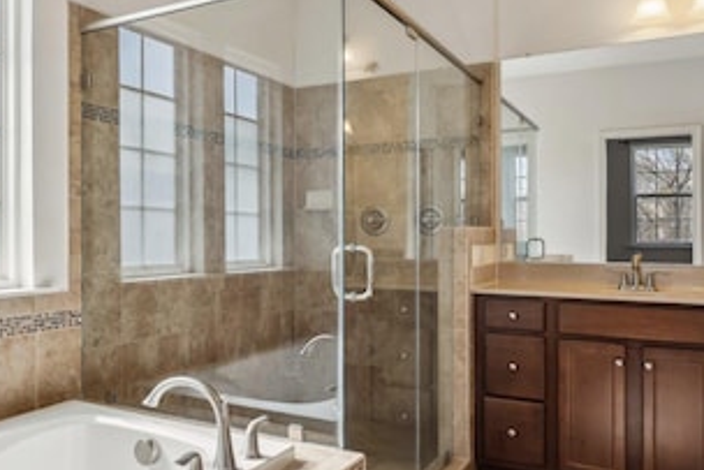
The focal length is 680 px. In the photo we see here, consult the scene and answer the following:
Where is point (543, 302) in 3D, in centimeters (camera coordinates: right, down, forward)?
(79, 29, 312)

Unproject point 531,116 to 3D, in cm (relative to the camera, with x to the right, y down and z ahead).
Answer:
(84, -58, 352)

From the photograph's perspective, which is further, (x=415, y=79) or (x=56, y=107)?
(x=415, y=79)

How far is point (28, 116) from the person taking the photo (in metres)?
2.24

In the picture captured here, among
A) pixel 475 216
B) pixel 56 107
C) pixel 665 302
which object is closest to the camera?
pixel 56 107

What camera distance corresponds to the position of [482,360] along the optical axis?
3.23 m

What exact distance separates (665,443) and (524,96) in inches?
65.3

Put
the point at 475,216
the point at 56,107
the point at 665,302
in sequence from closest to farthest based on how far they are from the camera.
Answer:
the point at 56,107
the point at 665,302
the point at 475,216

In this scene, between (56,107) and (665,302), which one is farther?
(665,302)

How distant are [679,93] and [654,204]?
0.50 m

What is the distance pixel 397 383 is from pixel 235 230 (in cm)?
88

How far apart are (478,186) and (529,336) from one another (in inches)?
31.6

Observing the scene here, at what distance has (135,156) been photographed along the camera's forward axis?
2562 mm

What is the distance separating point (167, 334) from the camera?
8.42 ft

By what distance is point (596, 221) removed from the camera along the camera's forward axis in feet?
11.3

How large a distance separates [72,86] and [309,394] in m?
1.42

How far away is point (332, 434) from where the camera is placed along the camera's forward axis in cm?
226

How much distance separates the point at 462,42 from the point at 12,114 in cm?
231

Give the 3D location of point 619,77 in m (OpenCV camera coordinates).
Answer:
(1.19, -0.73, 3.41)

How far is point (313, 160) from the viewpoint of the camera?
2.42 meters

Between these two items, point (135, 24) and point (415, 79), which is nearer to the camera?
point (135, 24)

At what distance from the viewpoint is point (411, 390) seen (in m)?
2.88

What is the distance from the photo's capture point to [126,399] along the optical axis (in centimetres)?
248
